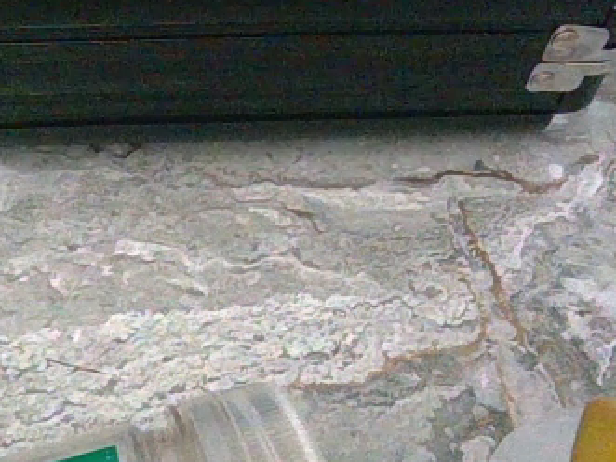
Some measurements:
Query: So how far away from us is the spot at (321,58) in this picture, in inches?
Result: 6.9 inches.
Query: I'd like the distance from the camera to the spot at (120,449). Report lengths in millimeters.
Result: 111 millimeters.
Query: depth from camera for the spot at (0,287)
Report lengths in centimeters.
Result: 17.2 centimeters.
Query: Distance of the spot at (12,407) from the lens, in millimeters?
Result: 157 millimeters.
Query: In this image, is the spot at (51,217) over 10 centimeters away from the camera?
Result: Yes.
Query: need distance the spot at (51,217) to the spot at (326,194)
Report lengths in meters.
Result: 0.074 meters.
